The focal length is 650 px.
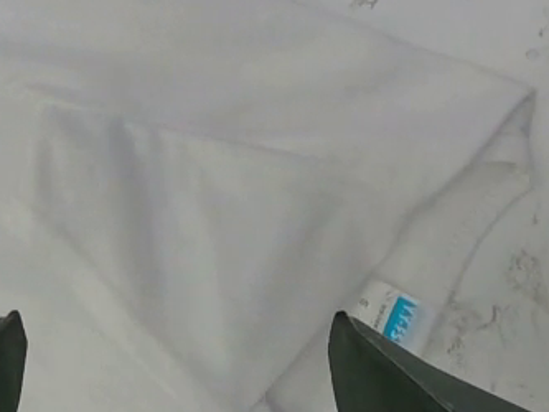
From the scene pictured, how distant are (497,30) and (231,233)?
0.165m

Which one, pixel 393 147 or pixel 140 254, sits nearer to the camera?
pixel 140 254

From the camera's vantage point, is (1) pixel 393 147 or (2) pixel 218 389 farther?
(1) pixel 393 147

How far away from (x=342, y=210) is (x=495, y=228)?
7.4 cm

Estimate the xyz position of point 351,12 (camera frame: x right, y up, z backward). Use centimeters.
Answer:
(3.7, 9.5, -33.3)

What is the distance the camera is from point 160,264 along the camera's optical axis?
301mm

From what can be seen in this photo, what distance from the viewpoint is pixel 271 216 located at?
1.023 feet

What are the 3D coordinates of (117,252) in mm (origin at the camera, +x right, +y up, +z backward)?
(-74, -22, -300)

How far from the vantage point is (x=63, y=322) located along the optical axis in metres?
0.293

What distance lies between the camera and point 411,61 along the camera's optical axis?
332mm

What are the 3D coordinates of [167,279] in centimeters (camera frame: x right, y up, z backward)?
(-5.1, -3.5, -30.0)

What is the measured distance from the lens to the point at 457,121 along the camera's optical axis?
13.00 inches

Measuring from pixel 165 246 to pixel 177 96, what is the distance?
0.243 feet

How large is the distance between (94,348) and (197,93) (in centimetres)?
13.3

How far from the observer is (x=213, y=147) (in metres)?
0.315

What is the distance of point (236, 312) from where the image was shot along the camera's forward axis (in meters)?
0.302

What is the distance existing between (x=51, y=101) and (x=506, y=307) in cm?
24.0

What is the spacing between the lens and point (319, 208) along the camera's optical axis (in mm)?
315

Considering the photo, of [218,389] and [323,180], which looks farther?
[323,180]

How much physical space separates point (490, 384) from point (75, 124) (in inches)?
9.18

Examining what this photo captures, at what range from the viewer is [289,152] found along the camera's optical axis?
318 millimetres
